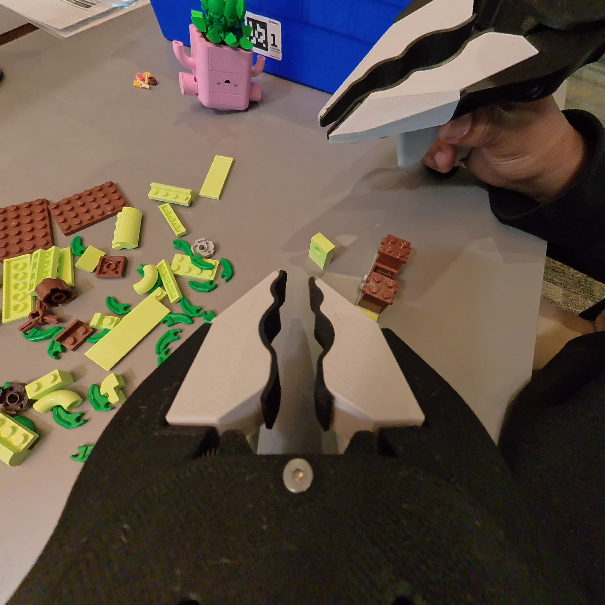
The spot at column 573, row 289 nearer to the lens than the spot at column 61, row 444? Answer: nope
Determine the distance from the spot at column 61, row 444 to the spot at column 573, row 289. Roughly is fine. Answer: Around 155 cm.
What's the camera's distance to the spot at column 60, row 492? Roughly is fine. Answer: It's roughly 13 cm from the lens.
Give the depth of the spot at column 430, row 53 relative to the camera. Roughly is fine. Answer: I'd say 14 cm.
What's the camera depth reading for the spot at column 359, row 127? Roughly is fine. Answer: Roughly 14 cm from the viewpoint.
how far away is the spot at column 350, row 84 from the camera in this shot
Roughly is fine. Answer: The camera is 13 cm from the spot at column 350, row 84.
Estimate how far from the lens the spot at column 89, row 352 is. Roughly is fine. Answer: I'd say 15 cm.
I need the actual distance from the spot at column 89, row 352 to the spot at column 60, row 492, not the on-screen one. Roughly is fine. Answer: Looks like 7 cm.
